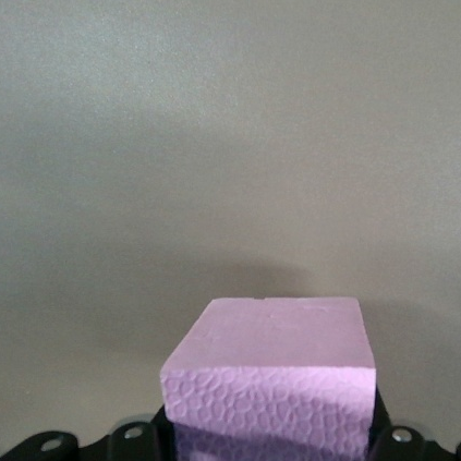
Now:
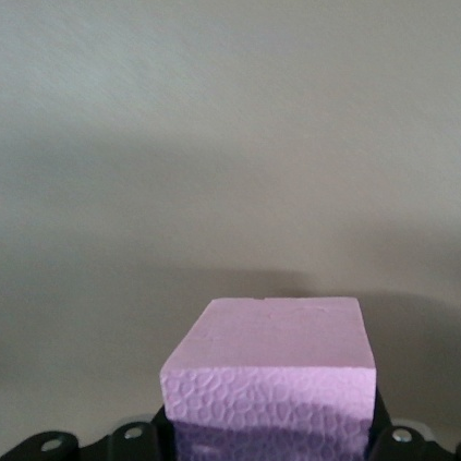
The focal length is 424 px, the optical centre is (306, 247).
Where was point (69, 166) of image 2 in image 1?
[143, 228]
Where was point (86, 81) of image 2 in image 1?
[173, 152]
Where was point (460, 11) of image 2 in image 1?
out of view
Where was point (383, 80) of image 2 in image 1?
[458, 188]
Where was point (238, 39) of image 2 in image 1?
[325, 133]
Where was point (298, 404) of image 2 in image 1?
moved
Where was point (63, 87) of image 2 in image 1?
[150, 155]
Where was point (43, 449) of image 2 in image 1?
on the gripper
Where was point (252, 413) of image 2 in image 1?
moved
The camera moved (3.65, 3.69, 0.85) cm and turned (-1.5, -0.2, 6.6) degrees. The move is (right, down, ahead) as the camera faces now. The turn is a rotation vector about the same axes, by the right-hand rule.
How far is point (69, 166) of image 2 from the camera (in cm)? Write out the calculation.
Same point in image 1: (143, 228)
Lens distortion: small
Corrected for the turn = (143, 228) rotated by (1.5, 0.2, -6.6) degrees = (143, 236)
Parallax in x = 143 − 69 = 74 px
Pixels from centre = 143 − 306 = -163 px
Depth = (focal length × move right − pixels from centre × move ahead) / parallax = (424 × 3.65 − (-163) × 0.85) / 74 = (1547.6 − (-138.55)) / 74 = 1686.15 / 74 = 22.8 cm
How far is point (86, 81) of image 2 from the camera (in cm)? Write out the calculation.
Same point in image 1: (173, 152)
Lens distortion: small
Corrected for the turn = (173, 152) rotated by (1.5, 0.2, -6.6) degrees = (163, 156)
Parallax in x = 163 − 86 = 77 px
Pixels from centre = 163 − 306 = -143 px
Depth = (focal length × move right − pixels from centre × move ahead) / parallax = (424 × 3.65 − (-143) × 0.85) / 77 = (1547.6 − (-121.55)) / 77 = 1669.15 / 77 = 21.7 cm
